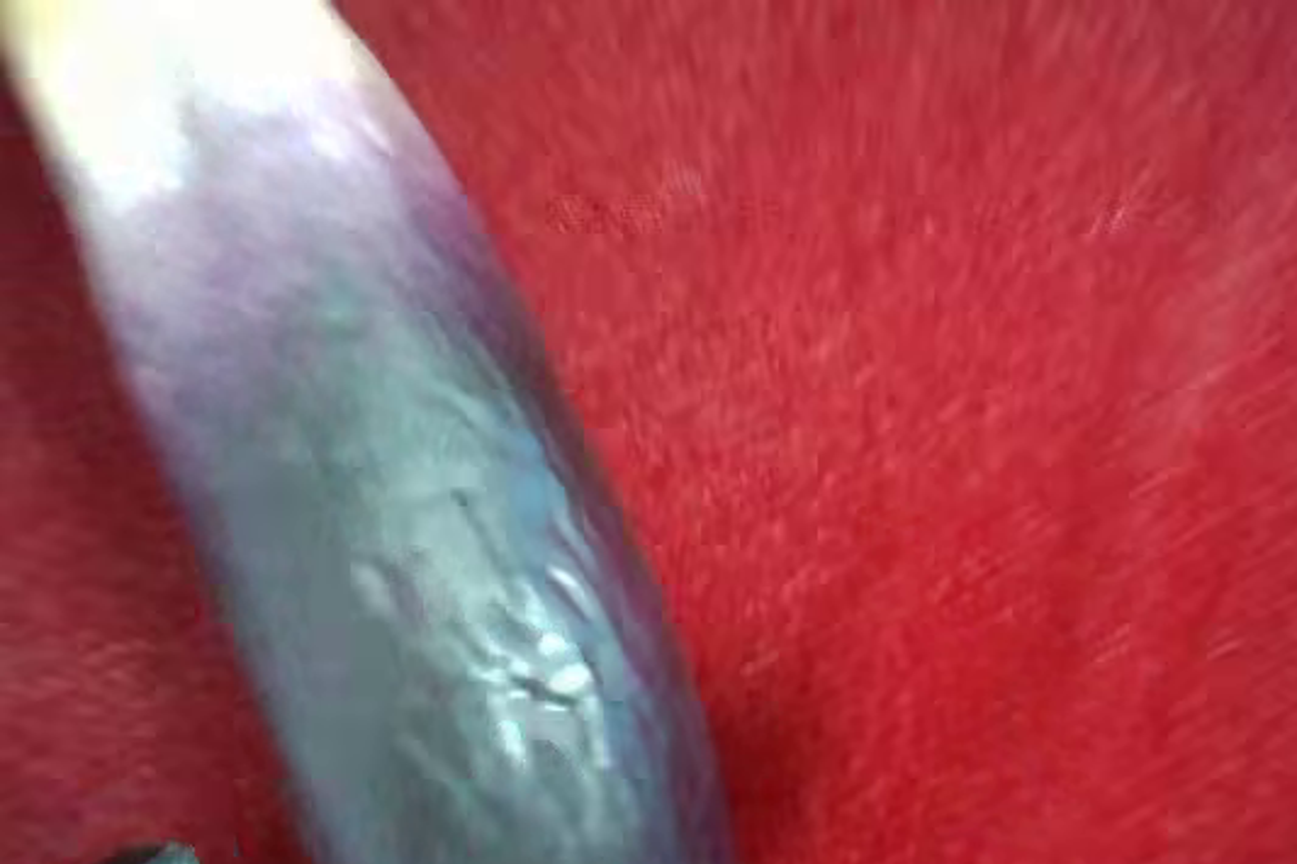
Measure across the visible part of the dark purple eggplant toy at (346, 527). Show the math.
Physical size: about 3.7 cm
Edges: (212, 580), (577, 438)
Size in pixels = sqrt((577 - 212)^2 + (580 - 438)^2) = 392 px
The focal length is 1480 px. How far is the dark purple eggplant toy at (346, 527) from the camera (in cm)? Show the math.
Distance from the camera = focal length * physical size / size in pixels = 1480 * 3.7 / 392 = 14.0 cm
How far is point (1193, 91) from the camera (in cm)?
18.0
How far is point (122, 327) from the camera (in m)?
0.139
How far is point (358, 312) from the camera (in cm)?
13.5
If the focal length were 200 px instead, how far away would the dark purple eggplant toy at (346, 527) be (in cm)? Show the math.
Distance from the camera = focal length * physical size / size in pixels = 200 * 3.7 / 392 = 1.9 cm
